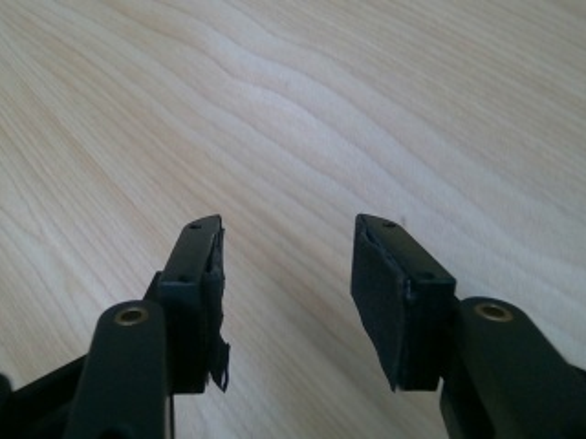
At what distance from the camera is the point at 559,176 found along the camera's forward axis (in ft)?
0.498

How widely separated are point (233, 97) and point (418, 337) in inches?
5.19

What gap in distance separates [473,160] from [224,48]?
116 millimetres

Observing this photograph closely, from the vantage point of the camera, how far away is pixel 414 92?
16.6 centimetres

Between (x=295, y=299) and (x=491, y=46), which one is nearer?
(x=295, y=299)

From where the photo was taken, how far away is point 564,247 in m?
0.144

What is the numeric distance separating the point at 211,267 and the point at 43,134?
0.469ft

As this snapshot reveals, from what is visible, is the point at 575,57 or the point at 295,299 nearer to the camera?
the point at 295,299

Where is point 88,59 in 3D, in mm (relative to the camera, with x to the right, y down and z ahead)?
(-99, -78, 183)

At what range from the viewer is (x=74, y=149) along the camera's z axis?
6.62 inches

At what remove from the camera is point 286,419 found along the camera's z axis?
0.434ft

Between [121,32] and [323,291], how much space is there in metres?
0.157

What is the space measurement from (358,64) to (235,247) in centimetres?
9.4

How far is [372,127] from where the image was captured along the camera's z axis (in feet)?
0.534

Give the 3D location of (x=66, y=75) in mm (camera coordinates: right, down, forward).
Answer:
(-109, -69, 181)

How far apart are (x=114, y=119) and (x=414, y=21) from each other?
0.455ft

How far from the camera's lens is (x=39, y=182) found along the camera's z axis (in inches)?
6.46

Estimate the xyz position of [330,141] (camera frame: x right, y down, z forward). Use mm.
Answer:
(15, -31, 162)

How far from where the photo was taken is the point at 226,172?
161mm

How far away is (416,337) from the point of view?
0.073m
